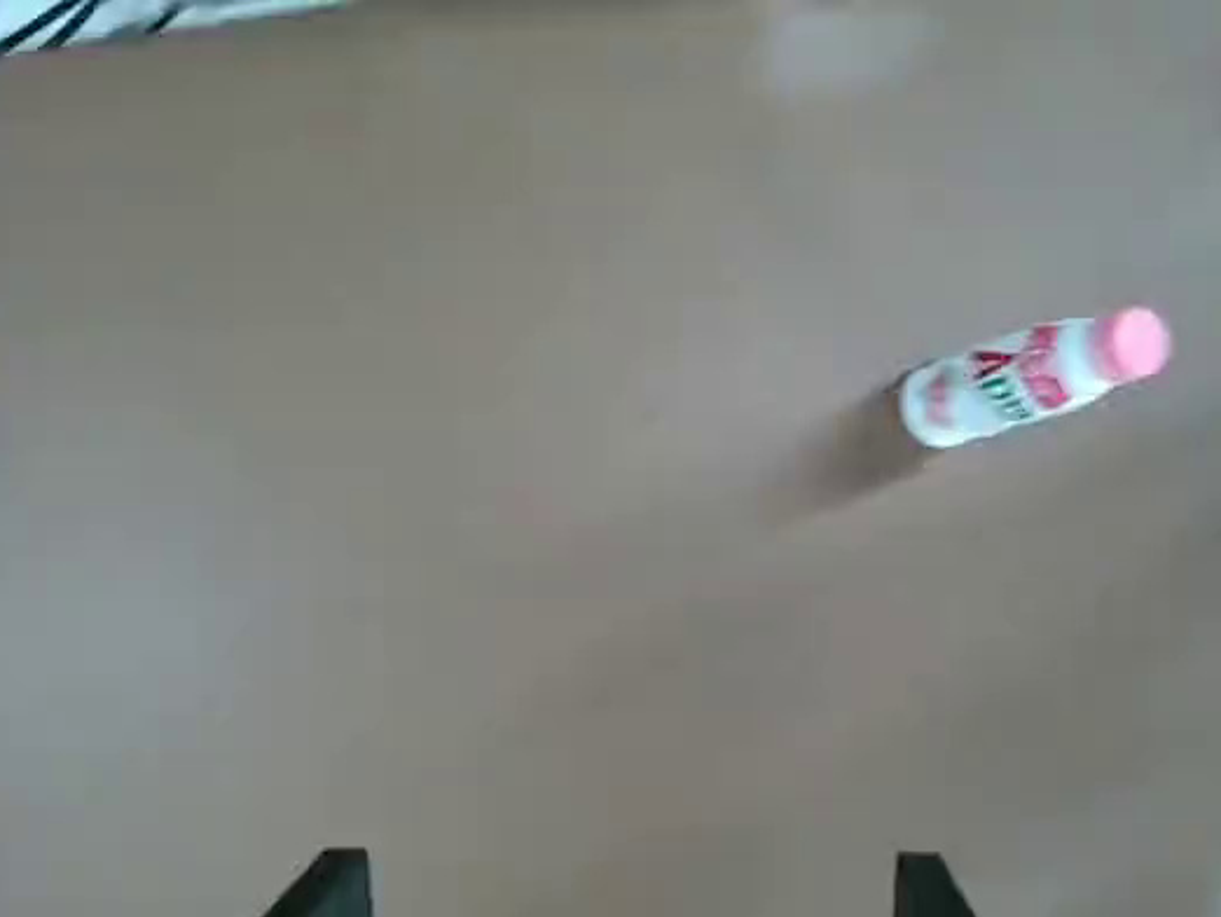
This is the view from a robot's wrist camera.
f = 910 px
Give me the range from the camera to the pink cap. Answer in a sentence.
The pink cap sits 50.1 cm from the camera.
Estimate the pink cap's real width, not how big it looks in the image. Answer in a sentence.
To grasp the pink cap, the gripper must open about 4.5 cm.
